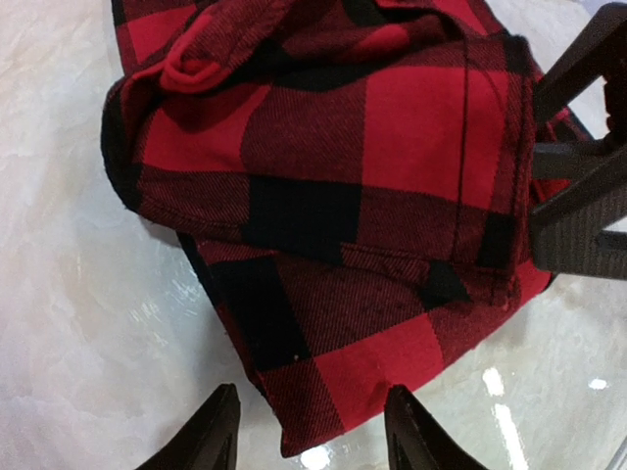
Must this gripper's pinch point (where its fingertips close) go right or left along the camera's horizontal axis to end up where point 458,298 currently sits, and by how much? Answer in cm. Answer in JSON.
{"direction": "right", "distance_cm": 4.3}

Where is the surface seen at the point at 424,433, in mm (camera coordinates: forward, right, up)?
(64, 26, -47)

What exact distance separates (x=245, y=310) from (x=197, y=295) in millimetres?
36

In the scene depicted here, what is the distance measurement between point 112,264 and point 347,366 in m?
0.10

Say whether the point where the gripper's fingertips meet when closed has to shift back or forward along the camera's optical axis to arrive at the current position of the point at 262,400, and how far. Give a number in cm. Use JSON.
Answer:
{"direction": "forward", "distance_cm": 3.6}

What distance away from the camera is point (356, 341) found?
102 mm

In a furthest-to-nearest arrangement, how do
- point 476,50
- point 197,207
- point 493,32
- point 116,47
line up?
point 493,32 → point 116,47 → point 197,207 → point 476,50

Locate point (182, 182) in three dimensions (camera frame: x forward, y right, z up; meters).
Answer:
(0.109, -0.044, 0.016)

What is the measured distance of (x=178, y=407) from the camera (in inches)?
4.71

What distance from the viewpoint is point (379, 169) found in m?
0.10

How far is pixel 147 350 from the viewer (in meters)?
0.12

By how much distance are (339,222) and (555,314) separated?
180 mm

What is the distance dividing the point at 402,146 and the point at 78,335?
0.477 ft

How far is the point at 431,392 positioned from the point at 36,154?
23.0cm

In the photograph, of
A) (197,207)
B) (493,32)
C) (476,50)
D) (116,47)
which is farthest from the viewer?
(493,32)

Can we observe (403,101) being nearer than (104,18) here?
Yes

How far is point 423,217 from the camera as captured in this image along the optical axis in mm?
97

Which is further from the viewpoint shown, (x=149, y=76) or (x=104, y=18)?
(x=104, y=18)

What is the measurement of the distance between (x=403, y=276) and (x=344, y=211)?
0.092 ft

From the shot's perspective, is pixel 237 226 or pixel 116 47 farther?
pixel 116 47

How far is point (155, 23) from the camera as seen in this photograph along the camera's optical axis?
5.49 inches

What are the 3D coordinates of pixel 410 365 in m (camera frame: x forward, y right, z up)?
(0.102, 0.033, -0.045)

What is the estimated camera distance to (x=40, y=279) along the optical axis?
11.5 cm

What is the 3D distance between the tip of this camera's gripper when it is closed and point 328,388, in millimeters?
9

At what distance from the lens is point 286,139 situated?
0.317ft

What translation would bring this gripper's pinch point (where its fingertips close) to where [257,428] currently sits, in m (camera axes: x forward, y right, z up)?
(0.033, -0.023, -0.033)

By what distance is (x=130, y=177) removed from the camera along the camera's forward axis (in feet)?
0.33
